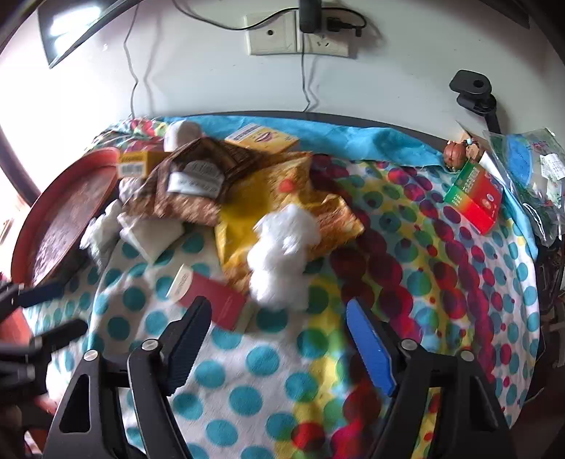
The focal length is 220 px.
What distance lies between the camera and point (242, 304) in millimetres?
145

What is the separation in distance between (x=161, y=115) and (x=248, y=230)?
0.460 meters

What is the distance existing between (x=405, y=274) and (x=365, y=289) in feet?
0.139

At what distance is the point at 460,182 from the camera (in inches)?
8.14

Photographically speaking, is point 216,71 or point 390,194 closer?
point 390,194

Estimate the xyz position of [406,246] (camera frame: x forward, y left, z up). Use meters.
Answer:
(0.192, -0.119, -0.015)

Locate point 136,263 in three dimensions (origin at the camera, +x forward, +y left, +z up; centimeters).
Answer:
(19.6, 15.2, -3.3)

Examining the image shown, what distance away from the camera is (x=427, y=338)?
13.7 cm

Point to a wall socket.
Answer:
[297,34]

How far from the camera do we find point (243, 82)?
0.356 m

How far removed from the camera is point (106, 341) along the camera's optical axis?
5.47 inches

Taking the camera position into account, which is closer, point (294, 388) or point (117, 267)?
point (294, 388)

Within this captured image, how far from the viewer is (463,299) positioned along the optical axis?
0.498 feet

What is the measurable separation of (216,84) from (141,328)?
0.432 metres

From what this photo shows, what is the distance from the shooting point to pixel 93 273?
0.192 metres

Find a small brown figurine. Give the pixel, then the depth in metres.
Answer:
(456, 154), 0.244 metres

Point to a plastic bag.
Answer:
(534, 176)

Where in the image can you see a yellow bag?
(250,219)

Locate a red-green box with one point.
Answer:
[476,198]

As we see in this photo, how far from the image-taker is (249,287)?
0.564 ft

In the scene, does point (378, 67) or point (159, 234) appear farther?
point (378, 67)

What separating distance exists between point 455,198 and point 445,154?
9.6 cm
